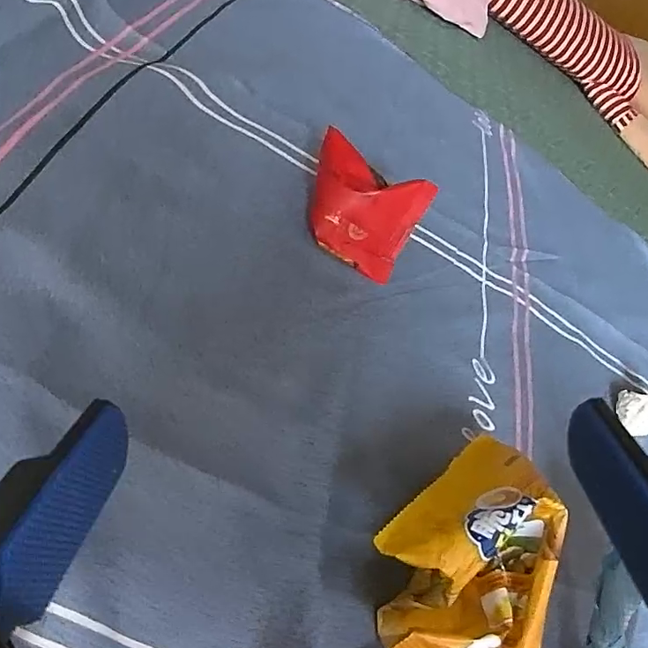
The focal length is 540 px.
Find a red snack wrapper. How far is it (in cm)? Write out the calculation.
Location: (363, 216)
Endpoints: (315, 182), (408, 235)
Apparent size = √((408 - 315)² + (235 - 182)²) = 107 px
Actual size ≈ 6.4 cm
Depth = focal length · actual size / apparent size = 540 · 6.4 / 107 = 32.3 cm
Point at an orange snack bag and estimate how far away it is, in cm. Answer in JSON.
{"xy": [480, 539], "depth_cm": 17.4}
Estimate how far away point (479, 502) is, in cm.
18.7
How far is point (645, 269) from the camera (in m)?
0.602
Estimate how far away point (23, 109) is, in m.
0.251
